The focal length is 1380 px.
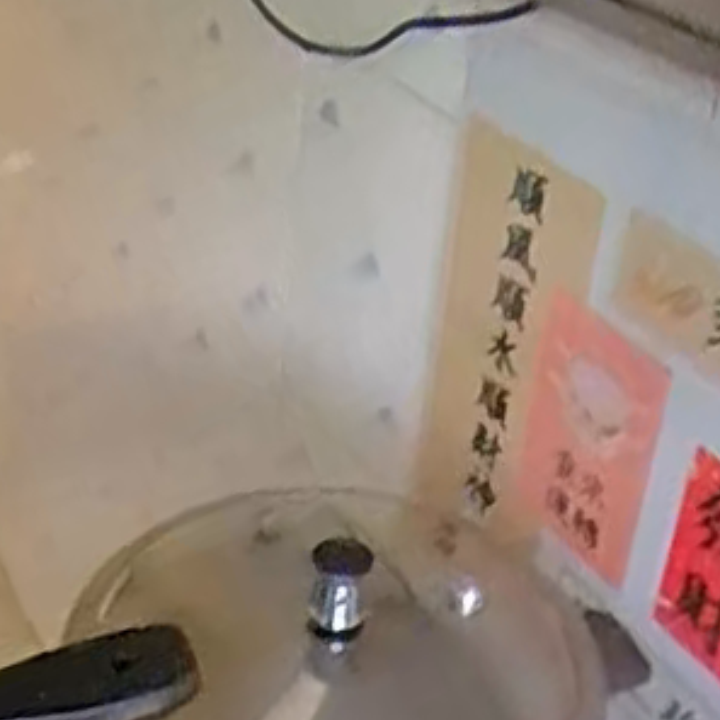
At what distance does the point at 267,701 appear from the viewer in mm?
678

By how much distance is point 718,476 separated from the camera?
710 millimetres

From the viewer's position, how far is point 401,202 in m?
1.15

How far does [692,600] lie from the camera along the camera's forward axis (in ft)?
2.44

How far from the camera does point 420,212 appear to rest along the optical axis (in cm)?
115.7

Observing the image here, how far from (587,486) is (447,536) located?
0.09 m

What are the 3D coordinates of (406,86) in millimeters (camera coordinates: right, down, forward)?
(34, -201, 1004)

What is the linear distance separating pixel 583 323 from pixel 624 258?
0.06 meters

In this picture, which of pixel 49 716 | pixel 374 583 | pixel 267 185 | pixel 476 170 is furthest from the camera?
pixel 267 185

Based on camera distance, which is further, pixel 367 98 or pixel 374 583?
pixel 367 98

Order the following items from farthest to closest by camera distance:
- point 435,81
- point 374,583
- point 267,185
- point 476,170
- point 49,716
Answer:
point 267,185, point 435,81, point 476,170, point 374,583, point 49,716

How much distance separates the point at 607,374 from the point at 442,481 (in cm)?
18.4

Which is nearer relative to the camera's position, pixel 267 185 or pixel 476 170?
pixel 476 170

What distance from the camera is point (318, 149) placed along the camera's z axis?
107.4cm

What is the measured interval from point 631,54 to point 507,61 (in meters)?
0.14

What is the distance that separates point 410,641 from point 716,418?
19.9cm

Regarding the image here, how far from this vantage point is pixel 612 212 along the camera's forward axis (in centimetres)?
74.7

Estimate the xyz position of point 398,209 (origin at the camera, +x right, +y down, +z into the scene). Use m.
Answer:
(0.032, -0.127, 1.156)

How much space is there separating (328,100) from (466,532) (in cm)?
36.9

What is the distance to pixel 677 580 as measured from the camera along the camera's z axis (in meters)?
0.75

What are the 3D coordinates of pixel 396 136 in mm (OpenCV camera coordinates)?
(28, -173, 1060)

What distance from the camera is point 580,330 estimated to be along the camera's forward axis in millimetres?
797

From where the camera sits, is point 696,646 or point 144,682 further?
point 696,646
